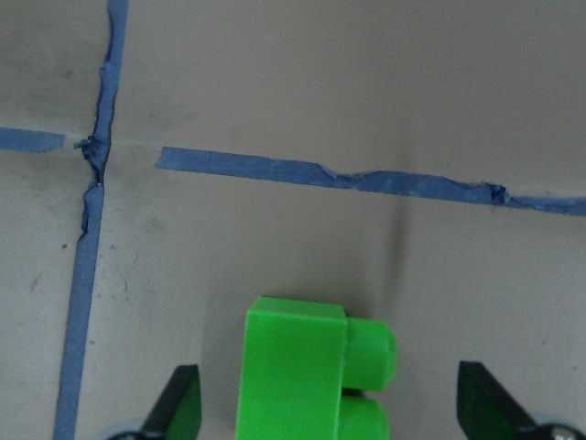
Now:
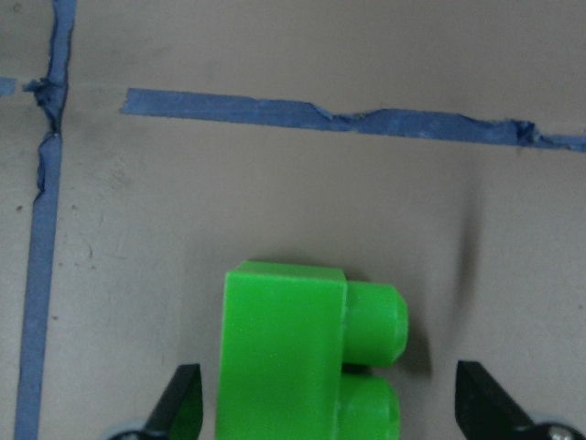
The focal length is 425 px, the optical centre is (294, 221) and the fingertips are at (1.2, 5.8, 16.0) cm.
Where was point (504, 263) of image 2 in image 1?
[480, 304]
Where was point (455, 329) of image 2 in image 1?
[437, 360]
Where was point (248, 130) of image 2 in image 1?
[264, 185]
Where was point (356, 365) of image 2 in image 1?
[353, 389]
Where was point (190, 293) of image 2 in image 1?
[211, 323]
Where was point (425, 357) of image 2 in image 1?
[410, 384]
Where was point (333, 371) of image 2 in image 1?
[334, 394]
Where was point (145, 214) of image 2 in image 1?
[174, 255]
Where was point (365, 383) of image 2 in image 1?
[360, 405]
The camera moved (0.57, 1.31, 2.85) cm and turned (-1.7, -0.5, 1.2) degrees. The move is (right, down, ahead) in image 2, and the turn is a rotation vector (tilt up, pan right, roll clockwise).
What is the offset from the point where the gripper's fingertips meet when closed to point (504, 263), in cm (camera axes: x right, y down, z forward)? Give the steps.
Same point in image 1: (480, 304)
Lens distortion: small
Corrected for the turn = (480, 304) rotated by (1.7, 0.5, -1.2) degrees = (485, 287)
Parallax in y = 287 - 263 = 24 px
Pixels from centre = 287 - 221 = 66 px
Depth = (focal length * move down - pixels from centre * move ahead) / parallax = (425 * 1.31 - 66 * 2.85) / 24 = (556.75 - 188.1) / 24 = 368.65 / 24 = 15.4 cm
Right of the camera = (x - centre x) * depth / focal length = (504 - 294) * 15.4 / 425 = 7.6 cm
Down from the camera = (y - centre y) * depth / focal length = (263 - 221) * 15.4 / 425 = 1.5 cm
From the fingertips = (right, down, depth) - fingertips = (7.6, 1.5, 15.4) - (1.2, 5.8, 16.0) = (6.4, -4.3, -0.6) cm
Between the fingers? no
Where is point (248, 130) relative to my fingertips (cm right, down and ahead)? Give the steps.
Same point in image 1: (264, 185)
Lens distortion: small
Corrected for the turn = (264, 185) rotated by (1.7, 0.5, -1.2) degrees = (267, 173)
Parallax in y = 173 - 130 = 43 px
Pixels from centre = 173 - 221 = -48 px
Depth = (focal length * move down - pixels from centre * move ahead) / parallax = (425 * 1.31 - (-48) * 2.85) / 43 = (556.75 - (-136.8)) / 43 = 693.55 / 43 = 16.1 cm
Right of the camera = (x - centre x) * depth / focal length = (248 - 294) * 16.1 / 425 = -1.7 cm
Down from the camera = (y - centre y) * depth / focal length = (130 - 221) * 16.1 / 425 = -3.4 cm
From the fingertips = (right, down, depth) - fingertips = (-1.7, -3.4, 16.1) - (1.2, 5.8, 16.0) = (-2.9, -9.2, 0.1) cm
Between the fingers? no
